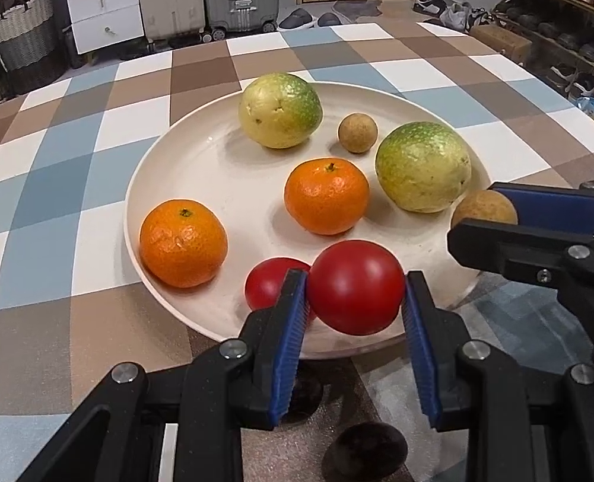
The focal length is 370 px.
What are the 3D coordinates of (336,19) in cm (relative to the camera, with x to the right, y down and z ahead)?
(16.9, -111.7, 160.0)

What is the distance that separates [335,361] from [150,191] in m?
0.149

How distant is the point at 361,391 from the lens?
159mm

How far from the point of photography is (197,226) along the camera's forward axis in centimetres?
17.2

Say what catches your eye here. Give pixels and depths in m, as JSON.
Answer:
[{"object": "brown round fruit", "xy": [484, 208], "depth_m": 0.138}, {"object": "cream plate", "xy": [199, 170], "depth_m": 0.248}, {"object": "small brown fruit", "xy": [358, 133], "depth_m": 0.241}, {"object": "red tomato", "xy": [264, 286], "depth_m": 0.157}]

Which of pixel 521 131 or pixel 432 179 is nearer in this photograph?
pixel 432 179

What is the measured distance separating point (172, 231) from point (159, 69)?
30.3 cm

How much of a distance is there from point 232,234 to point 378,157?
0.098 metres

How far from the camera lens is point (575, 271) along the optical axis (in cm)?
8.6

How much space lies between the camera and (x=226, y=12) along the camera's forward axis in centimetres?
147.6

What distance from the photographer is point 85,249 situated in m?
0.215

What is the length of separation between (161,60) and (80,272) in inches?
12.02

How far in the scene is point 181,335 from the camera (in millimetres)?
180

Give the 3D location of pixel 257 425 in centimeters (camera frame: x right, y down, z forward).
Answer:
(-0.9, 3.7, 6.6)

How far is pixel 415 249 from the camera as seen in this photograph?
203mm

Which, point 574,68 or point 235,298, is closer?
point 235,298

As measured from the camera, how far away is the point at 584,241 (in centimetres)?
9.2

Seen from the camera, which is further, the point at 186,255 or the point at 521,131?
the point at 521,131
